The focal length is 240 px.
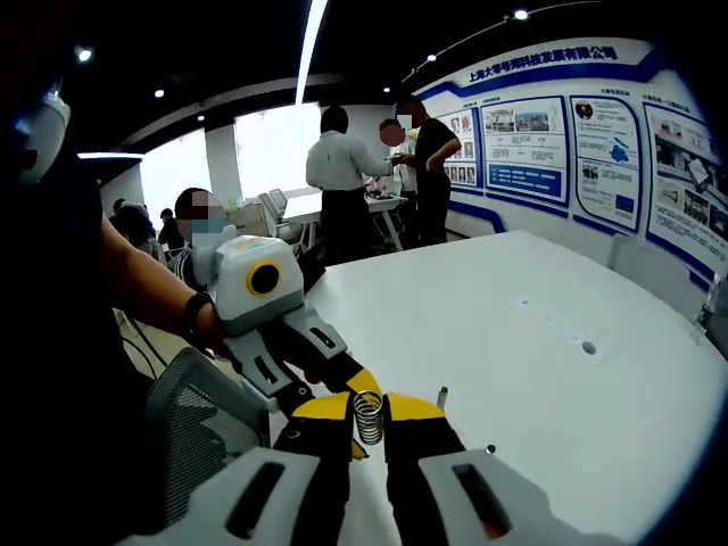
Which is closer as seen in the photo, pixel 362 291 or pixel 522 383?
pixel 522 383

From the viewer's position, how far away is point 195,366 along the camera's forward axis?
0.243m

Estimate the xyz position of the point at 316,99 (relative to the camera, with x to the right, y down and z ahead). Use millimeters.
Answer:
(-1004, -3503, 3574)

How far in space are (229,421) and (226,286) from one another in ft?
0.814

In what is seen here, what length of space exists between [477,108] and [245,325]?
10.732 ft

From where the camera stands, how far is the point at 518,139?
1.823m

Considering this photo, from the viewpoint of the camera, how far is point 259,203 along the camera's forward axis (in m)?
3.978

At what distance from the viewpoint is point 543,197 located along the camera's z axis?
1.814m

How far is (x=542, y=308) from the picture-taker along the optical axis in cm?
47.2

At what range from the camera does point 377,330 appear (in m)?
0.489

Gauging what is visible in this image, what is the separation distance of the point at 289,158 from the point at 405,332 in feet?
14.884

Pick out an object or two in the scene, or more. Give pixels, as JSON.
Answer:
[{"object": "spring", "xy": [367, 416]}]

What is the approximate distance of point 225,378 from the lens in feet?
0.922

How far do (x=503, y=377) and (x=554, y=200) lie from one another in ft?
7.452

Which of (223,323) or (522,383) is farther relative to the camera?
(522,383)

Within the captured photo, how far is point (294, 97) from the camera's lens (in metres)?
3.384

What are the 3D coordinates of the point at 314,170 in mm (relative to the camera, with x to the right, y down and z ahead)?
(-373, -764, 1495)

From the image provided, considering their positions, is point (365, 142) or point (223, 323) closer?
point (223, 323)
